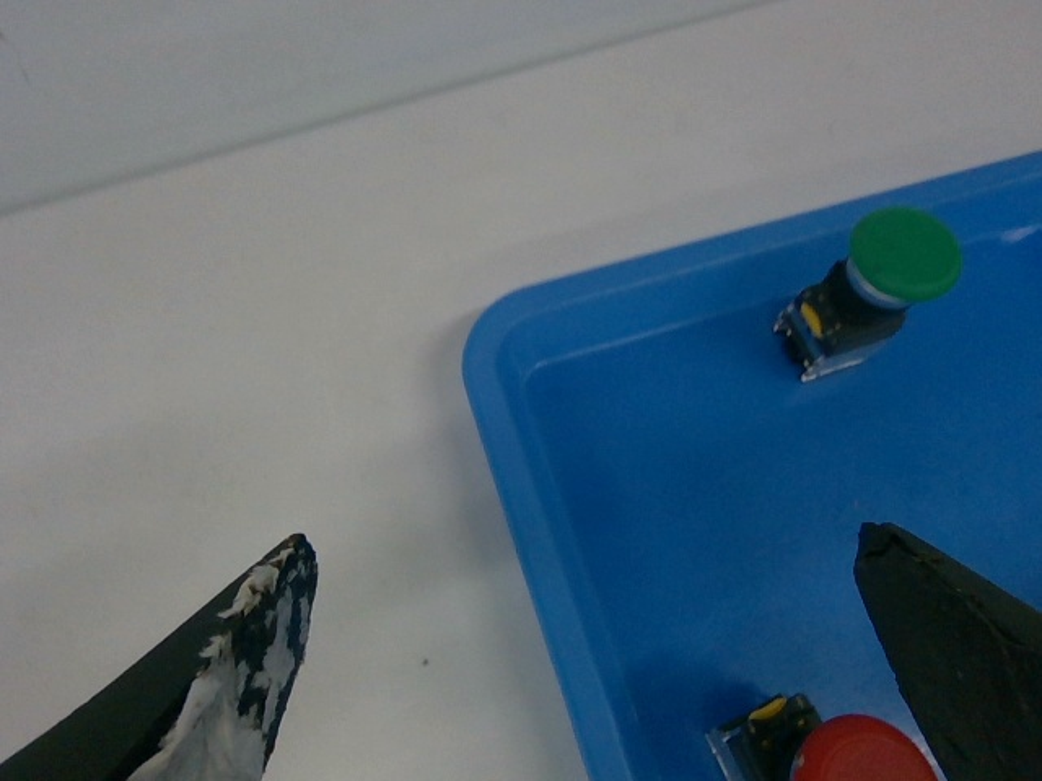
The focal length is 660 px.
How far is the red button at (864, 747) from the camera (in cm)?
17.6
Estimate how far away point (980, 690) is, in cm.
8.0
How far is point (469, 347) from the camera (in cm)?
25.6
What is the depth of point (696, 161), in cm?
33.7
